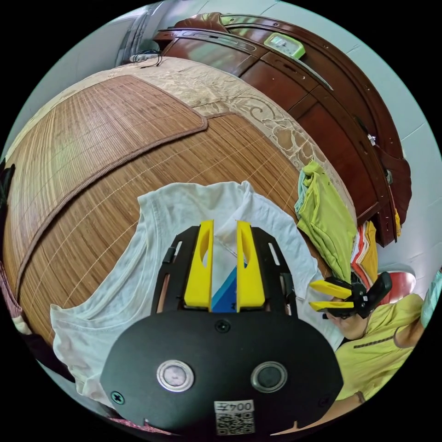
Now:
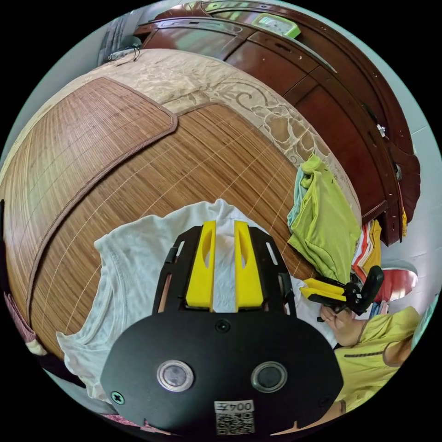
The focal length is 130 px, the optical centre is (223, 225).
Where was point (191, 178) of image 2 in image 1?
[222, 165]
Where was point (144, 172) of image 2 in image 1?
[184, 154]
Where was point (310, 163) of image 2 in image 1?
[310, 166]
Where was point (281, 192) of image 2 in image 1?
[288, 187]
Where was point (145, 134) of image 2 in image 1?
[182, 127]
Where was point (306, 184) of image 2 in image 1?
[307, 183]
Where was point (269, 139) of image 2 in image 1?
[276, 146]
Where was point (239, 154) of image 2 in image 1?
[255, 154]
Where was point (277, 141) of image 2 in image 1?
[283, 148]
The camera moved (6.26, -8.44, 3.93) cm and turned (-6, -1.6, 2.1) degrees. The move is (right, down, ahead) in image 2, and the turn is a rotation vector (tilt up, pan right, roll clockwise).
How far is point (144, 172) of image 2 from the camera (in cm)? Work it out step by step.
Same point in image 1: (184, 154)
Lens distortion: too large to triangulate
Depth by eye ≈ 20.6 cm
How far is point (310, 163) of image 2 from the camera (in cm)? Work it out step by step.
Same point in image 1: (310, 166)
Lens distortion: too large to triangulate
Depth by eye ≈ 34.7 cm
